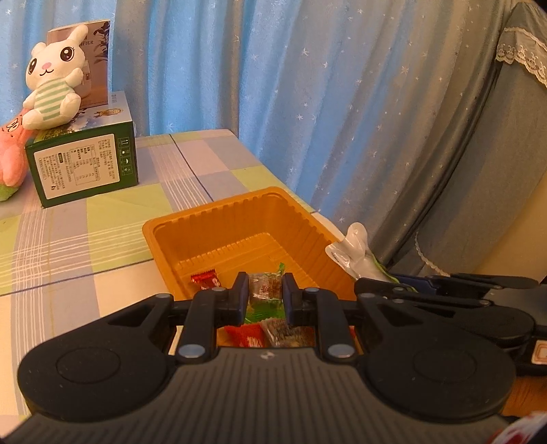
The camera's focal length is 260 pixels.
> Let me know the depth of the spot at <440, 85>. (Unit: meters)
0.688 m
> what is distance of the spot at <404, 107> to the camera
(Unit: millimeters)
812 mm
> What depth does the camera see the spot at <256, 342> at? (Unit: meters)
0.242 m
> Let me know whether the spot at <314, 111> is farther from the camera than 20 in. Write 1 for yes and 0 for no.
1
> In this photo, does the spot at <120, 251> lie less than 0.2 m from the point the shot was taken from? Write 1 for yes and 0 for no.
0
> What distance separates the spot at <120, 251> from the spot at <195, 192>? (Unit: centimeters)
17.9 cm
